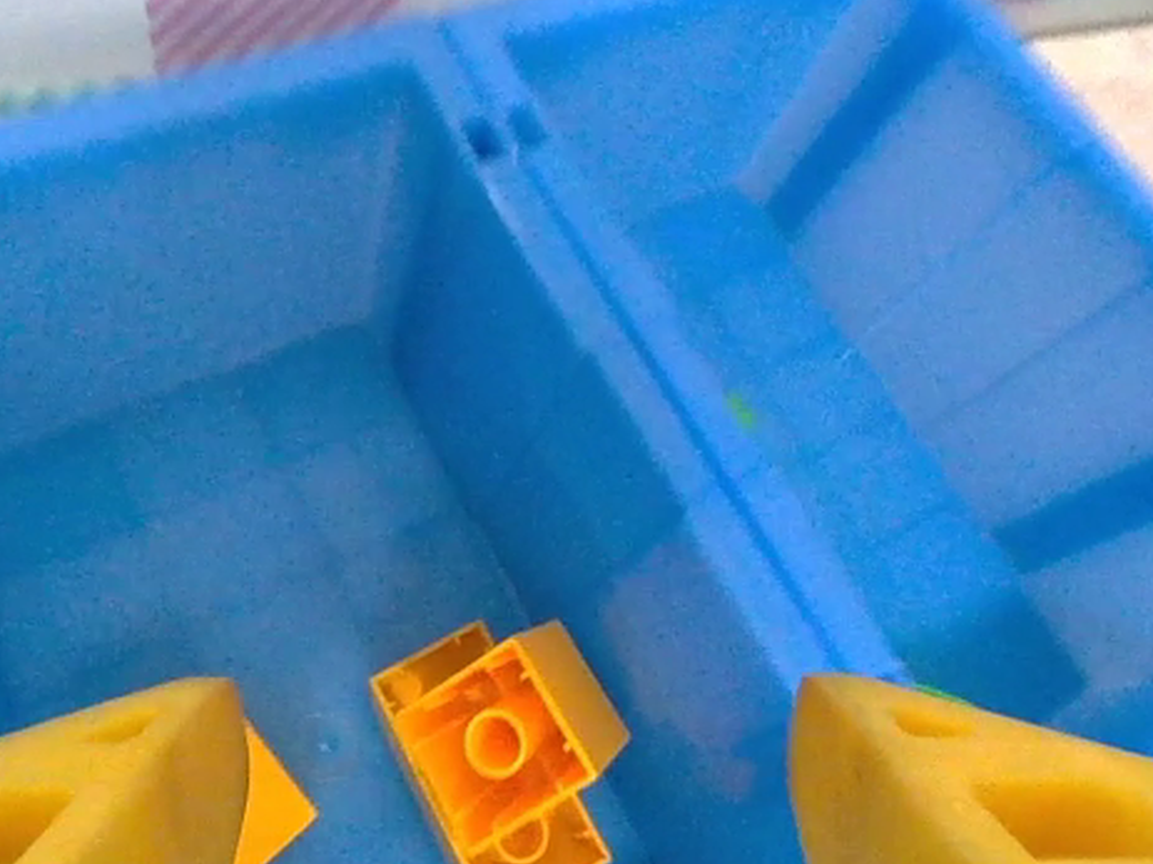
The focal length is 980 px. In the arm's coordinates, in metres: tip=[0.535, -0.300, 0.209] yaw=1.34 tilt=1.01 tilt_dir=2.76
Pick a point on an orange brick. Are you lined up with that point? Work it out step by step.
Orange brick: at (494, 753)
Spot straight below the gripper: (350, 860)
Gap right in the image ≈ 0.023 m
Gap up in the image ≈ 0.017 m
Image right, in the arm's axes = (cos(yaw), sin(yaw)) = (cos(1.34), sin(1.34)) = (0.229, 0.973)
Image up, in the arm's axes = (-sin(yaw), cos(yaw)) = (-0.973, 0.229)
Move = gap right · image right + gap up · image up = 0.023 · (0.229, 0.973) + 0.017 · (-0.973, 0.229) = (-0.011, 0.026) m
Target = tip + move = (0.535, -0.300) + (-0.011, 0.026) = (0.524, -0.274) m
Length of the move = √((-0.011)² + 0.026²) = 0.028 m
Lined up (within 0.02 m)? 0.028 ≥ 0.02, so no
